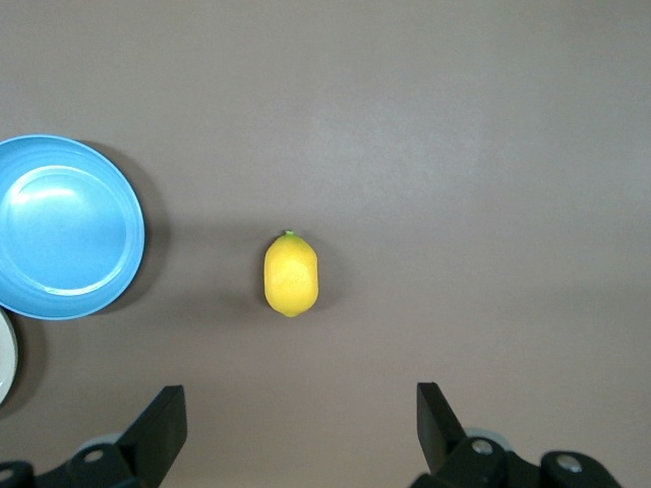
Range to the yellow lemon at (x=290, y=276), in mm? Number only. 404
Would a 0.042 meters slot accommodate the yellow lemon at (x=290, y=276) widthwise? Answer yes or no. No.
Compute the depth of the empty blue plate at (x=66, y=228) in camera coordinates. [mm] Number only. 431
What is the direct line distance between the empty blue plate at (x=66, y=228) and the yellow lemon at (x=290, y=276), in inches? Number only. 10.1
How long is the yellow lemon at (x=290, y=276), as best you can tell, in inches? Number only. 3.7
